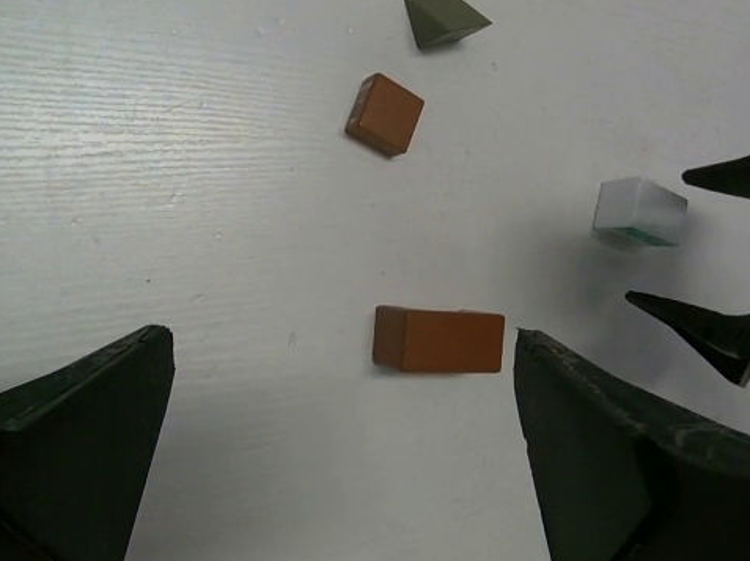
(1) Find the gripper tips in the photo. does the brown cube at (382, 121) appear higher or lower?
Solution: Higher
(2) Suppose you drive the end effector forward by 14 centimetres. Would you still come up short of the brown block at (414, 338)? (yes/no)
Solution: No
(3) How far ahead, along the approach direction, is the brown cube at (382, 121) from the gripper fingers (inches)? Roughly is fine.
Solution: 6 inches
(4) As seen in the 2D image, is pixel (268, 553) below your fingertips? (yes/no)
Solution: Yes
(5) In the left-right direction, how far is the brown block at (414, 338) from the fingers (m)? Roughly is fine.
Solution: 0.03 metres right
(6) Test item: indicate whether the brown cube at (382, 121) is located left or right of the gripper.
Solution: Right
